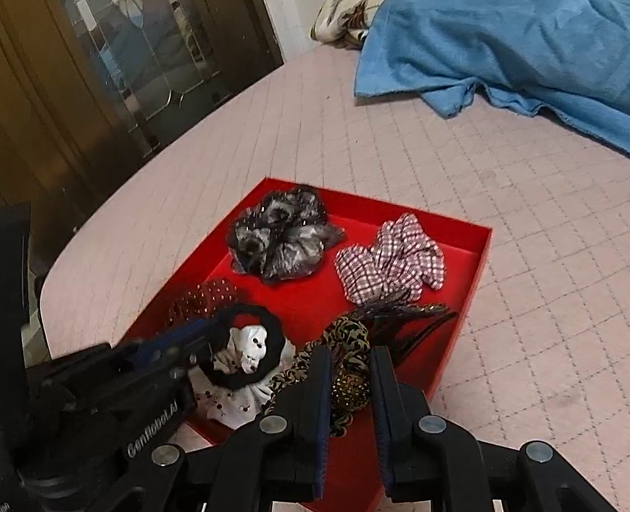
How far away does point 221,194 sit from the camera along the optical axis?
1.434 feet

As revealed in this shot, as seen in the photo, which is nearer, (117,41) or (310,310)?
(310,310)

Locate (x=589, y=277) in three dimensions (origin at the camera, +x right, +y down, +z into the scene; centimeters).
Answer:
(22.8, 1.7, 22.7)

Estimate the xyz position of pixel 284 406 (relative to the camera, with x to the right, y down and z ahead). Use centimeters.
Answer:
(-0.9, 4.1, 8.9)

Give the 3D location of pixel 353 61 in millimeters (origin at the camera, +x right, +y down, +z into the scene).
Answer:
(69, -384, 612)

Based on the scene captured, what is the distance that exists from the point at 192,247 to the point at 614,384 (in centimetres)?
41.9

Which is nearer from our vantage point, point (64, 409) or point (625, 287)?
point (64, 409)

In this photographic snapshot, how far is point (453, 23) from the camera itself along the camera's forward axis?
16.19 inches

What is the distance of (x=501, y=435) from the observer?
0.179 m

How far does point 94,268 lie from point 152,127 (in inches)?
24.70

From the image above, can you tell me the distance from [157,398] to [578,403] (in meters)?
0.249

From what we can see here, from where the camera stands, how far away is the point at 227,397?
0.705ft

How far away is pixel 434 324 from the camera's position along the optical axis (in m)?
0.218

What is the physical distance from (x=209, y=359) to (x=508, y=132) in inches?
16.68

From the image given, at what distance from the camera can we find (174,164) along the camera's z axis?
55.4cm

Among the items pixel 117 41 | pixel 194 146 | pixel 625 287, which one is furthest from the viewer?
pixel 117 41

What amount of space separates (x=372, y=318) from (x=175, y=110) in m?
0.968

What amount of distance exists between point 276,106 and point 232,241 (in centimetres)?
38.7

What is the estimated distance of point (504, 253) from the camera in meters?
0.270

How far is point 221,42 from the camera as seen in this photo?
0.927 metres

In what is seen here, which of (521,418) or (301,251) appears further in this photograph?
(301,251)

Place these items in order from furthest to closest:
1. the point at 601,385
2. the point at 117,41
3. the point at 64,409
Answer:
the point at 117,41 → the point at 601,385 → the point at 64,409

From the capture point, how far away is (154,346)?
0.170 m
